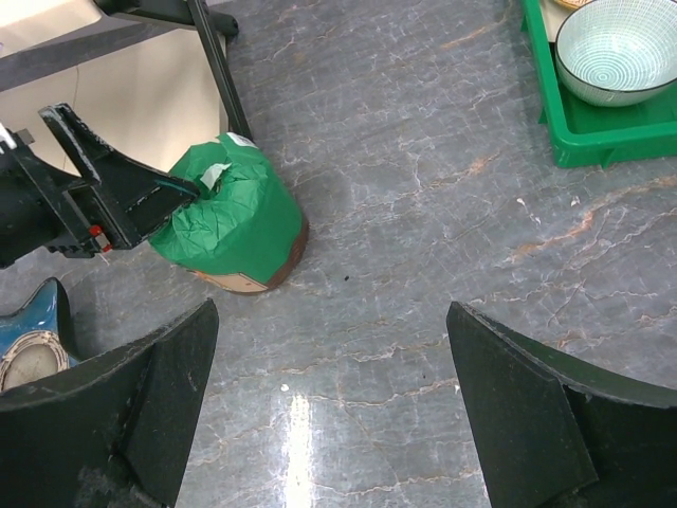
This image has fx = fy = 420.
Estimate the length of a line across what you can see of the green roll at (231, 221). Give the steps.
Physical size ≈ 12.0 cm
Opposite edges: (203, 278), (264, 155)
Size in pixels = √((264 - 203)² + (278 - 155)²) = 137 px
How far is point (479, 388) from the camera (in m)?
0.119
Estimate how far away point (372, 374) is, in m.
0.376
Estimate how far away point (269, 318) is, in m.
0.421
